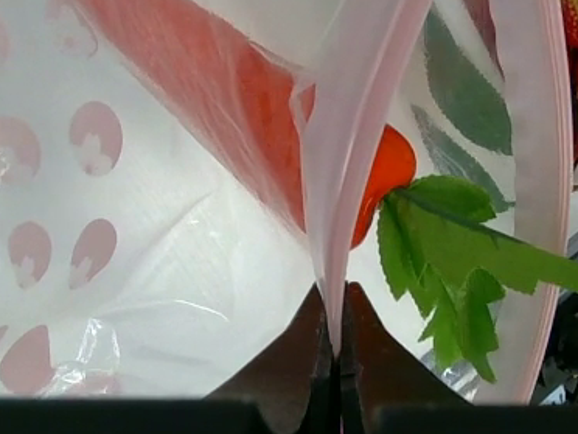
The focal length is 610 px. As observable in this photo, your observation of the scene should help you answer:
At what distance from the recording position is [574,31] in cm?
27.3

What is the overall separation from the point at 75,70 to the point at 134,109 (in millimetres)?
32

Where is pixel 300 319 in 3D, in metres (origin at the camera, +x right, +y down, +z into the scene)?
(0.002, 0.019, 0.114)

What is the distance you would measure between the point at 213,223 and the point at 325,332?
0.778 feet

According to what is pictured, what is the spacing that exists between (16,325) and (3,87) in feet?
0.382

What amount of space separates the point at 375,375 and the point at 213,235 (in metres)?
0.261

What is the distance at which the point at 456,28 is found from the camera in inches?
11.11

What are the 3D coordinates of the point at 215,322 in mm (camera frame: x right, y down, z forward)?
(-42, 61, 356)

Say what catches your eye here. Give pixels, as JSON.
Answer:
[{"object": "zipper", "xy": [370, 52]}]

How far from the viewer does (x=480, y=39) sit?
287 millimetres

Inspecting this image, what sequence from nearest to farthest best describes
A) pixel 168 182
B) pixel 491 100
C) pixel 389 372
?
pixel 389 372 → pixel 491 100 → pixel 168 182

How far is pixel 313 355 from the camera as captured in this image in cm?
9.5

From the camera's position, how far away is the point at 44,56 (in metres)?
0.291

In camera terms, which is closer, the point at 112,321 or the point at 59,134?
the point at 59,134

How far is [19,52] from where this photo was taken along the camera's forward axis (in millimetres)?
287

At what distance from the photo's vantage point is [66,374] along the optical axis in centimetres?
33.0

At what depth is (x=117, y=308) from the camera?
0.339 m
